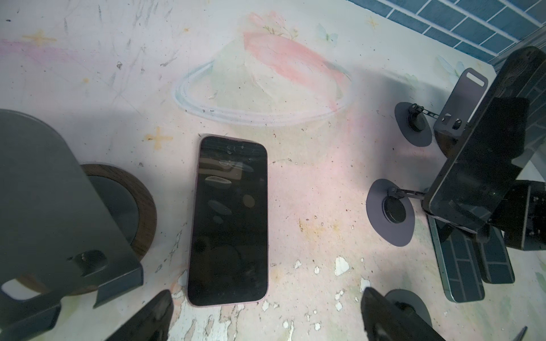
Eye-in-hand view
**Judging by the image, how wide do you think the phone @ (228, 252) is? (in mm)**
About 71 mm.

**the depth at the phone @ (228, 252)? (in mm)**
About 177 mm.

